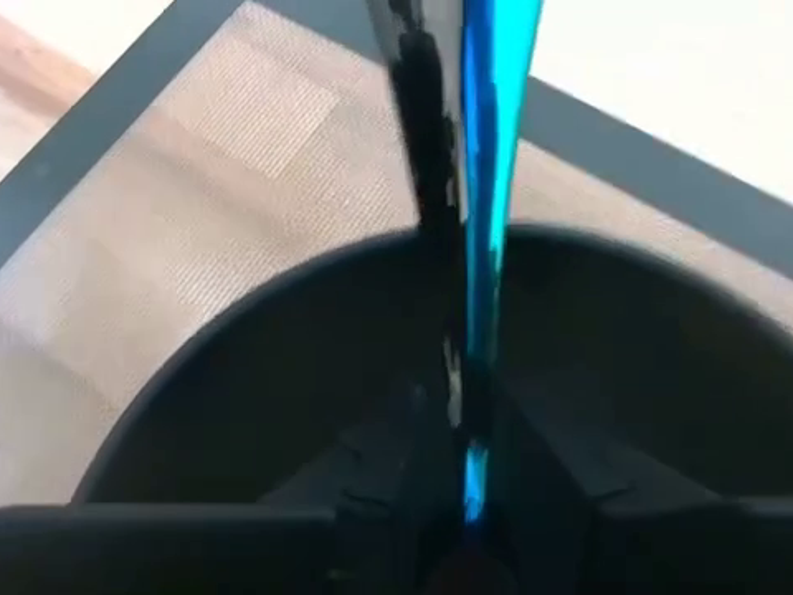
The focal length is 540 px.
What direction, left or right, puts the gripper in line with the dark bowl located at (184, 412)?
Left.

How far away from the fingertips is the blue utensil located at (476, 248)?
1.2 in.

